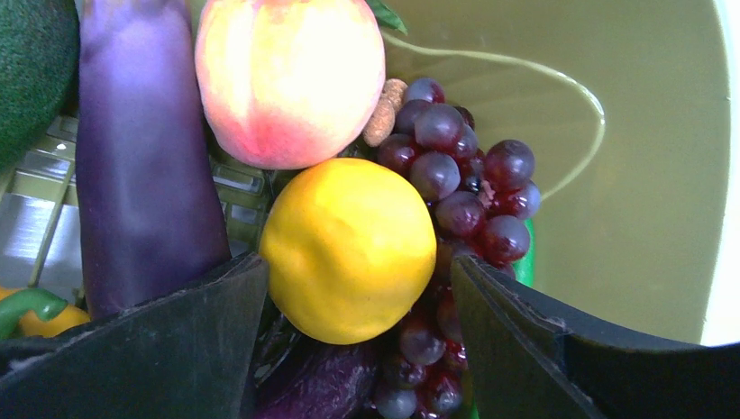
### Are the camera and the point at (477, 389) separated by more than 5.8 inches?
No.

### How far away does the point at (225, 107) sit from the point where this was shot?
13.4 centimetres.

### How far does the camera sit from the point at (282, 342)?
18.4 centimetres.

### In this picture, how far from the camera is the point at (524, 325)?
8.0 centimetres.

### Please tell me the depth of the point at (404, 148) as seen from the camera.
17.0 centimetres.

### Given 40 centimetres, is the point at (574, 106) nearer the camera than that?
Yes.

